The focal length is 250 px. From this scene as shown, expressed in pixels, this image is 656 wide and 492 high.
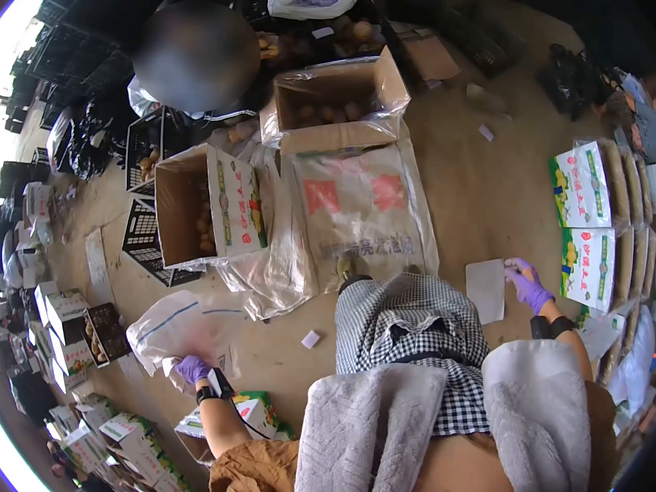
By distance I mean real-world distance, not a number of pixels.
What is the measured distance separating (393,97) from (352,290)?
27.63 inches

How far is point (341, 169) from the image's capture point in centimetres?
116.8

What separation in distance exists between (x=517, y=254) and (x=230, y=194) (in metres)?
1.437

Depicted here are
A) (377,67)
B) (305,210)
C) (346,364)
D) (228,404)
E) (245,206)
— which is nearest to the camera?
(228,404)

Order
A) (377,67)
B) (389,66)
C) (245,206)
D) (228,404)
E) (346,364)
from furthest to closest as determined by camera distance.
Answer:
(245,206), (377,67), (389,66), (346,364), (228,404)

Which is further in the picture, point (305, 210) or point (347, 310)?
point (305, 210)

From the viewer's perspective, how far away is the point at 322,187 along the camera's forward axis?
1.213 m

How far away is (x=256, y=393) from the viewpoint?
1.269 meters

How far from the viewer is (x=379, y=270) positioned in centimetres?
118.7

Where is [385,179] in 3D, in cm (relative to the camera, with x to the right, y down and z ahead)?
(27.4, -31.7, 115.3)

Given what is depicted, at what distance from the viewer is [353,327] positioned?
0.537 meters

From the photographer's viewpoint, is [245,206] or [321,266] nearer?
[245,206]

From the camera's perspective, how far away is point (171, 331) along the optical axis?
19.92 inches

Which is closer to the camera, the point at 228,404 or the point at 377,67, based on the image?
the point at 228,404

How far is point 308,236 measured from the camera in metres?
1.229

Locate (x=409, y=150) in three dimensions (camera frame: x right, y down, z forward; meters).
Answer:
(0.399, -0.465, 1.121)

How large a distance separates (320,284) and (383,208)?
48.1 centimetres

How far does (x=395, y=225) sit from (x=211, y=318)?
91.5cm

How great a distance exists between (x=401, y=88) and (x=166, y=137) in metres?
1.146

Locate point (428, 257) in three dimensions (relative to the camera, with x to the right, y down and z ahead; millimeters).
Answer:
(490, 54, 1155)

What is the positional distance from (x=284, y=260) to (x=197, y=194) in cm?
55.0

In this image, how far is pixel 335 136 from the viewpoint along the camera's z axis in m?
0.859

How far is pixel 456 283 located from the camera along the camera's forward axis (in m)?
1.140
